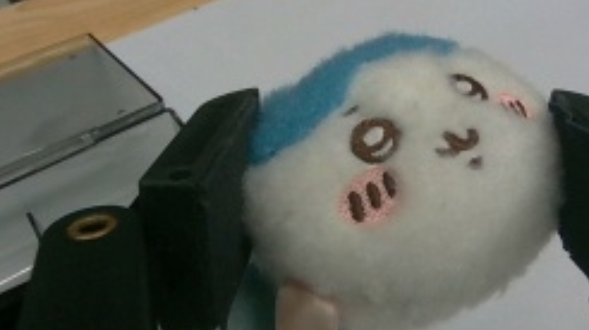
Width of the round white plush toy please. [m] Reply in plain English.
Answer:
0.050 m wide.
